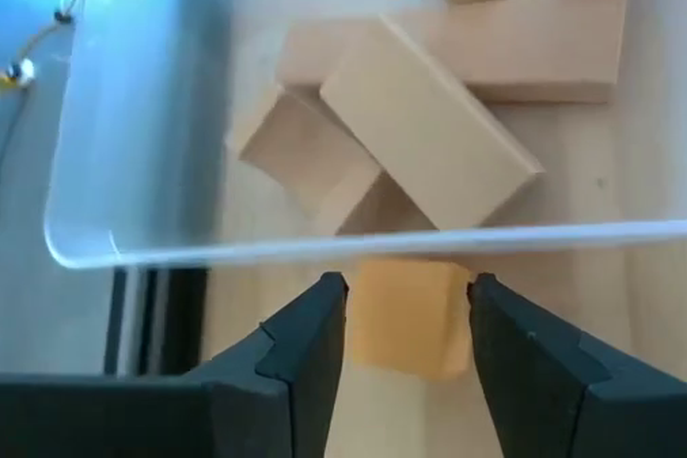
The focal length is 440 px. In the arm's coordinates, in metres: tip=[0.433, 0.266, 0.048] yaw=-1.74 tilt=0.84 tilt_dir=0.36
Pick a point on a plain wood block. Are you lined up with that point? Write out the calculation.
Plain wood block: at (401, 317)
Where the gripper would land if lowered vertically: (428, 302)
Gap right in the picture ≈ -0.008 m
Gap up in the picture ≈ -0.003 m
Picture right, in the arm's axes = (cos(yaw), sin(yaw)) = (cos(-1.74), sin(-1.74)) = (-0.168, -0.986)
Picture up, in the arm's axes = (-sin(yaw), cos(yaw)) = (0.986, -0.168)
Move = gap right × picture right + gap up × picture up = -0.008 × (-0.168, -0.986) + (-0.003) × (0.986, -0.168) = (-0.002, 0.008) m
Goal = tip + move = (0.433, 0.266) + (-0.002, 0.008) = (0.431, 0.274) m
Distance to move = √((-0.002)² + 0.008²) = 0.008 m
Lined up (within 0.02 m)? 0.008 < 0.02, so yes
